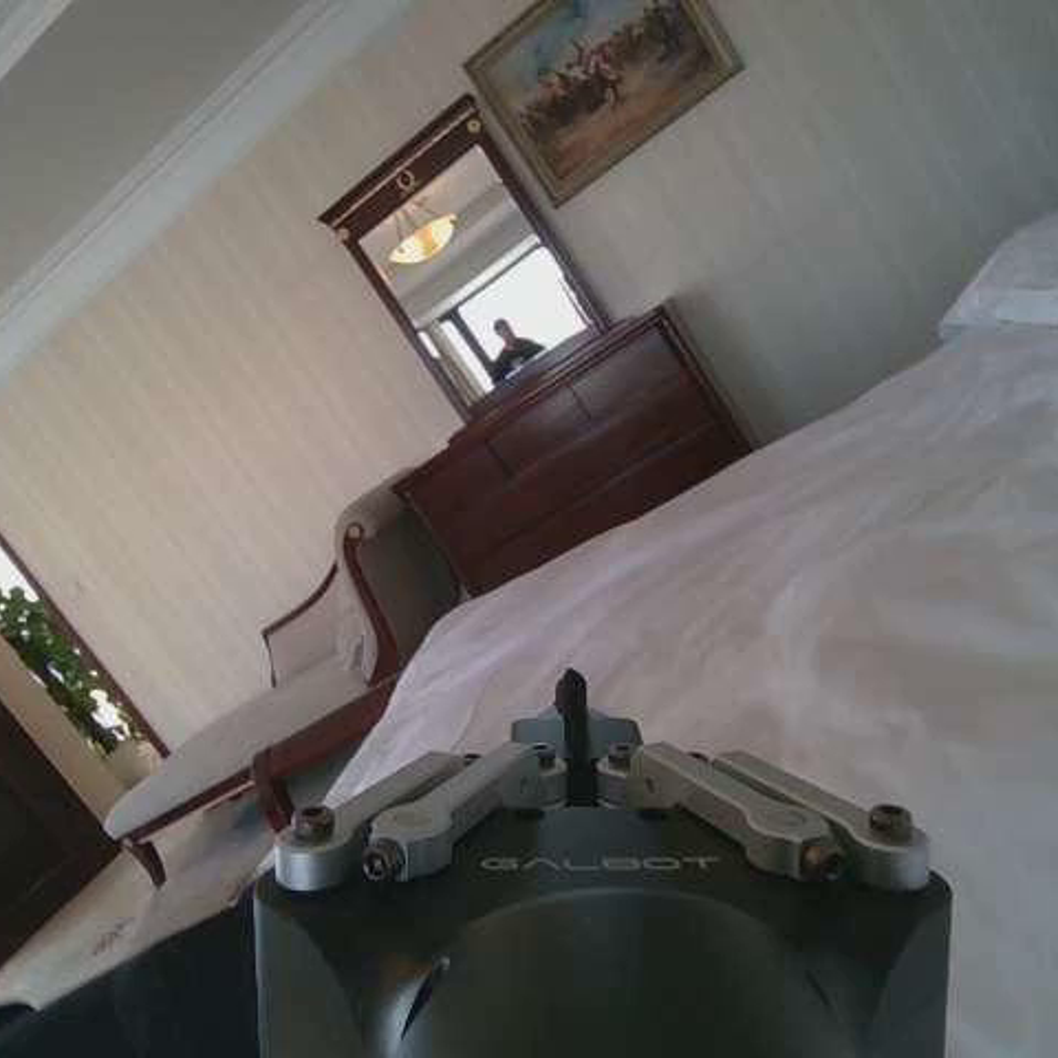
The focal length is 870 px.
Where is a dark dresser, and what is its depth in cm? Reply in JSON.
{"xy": [609, 430], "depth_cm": 296.4}
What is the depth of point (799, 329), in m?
3.17
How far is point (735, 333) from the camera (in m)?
3.23
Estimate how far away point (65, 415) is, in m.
3.97
